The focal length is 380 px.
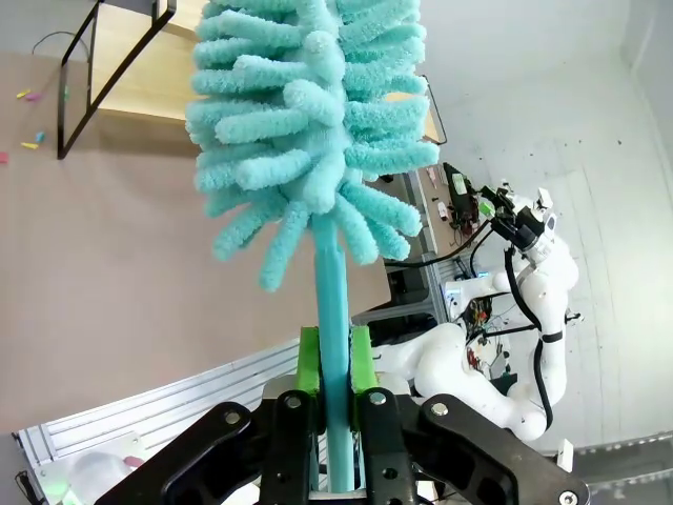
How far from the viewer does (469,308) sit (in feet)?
7.621

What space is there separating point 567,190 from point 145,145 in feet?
11.215

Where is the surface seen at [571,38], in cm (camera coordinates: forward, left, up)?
(249.0, -203.9, 191.8)

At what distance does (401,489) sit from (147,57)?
2.045ft

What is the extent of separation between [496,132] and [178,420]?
3526 millimetres

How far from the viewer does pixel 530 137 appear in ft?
10.233

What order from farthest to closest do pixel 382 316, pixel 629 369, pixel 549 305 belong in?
1. pixel 629 369
2. pixel 382 316
3. pixel 549 305

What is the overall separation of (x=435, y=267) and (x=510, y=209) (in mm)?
1280

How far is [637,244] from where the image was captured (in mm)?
2639

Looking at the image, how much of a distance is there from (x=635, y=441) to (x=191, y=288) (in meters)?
4.242

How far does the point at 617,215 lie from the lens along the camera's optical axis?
272.9cm

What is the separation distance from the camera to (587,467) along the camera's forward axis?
108.05 inches

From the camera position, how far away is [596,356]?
2.944 m

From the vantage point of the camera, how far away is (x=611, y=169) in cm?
271.3

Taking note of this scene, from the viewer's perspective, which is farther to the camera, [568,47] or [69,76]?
[568,47]

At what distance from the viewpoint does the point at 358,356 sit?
126mm

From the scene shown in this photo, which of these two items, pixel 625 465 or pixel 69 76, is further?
pixel 625 465

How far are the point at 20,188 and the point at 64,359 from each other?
0.264 m

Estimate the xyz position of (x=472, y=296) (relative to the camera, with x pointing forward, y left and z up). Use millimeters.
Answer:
(2092, -773, -215)

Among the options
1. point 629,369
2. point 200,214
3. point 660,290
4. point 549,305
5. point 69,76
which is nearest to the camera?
point 69,76

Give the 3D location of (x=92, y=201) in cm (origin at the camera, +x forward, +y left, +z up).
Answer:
(53.0, 40.1, 9.3)

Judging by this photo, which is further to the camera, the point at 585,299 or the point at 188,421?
the point at 585,299

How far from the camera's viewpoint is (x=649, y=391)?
2.612 m
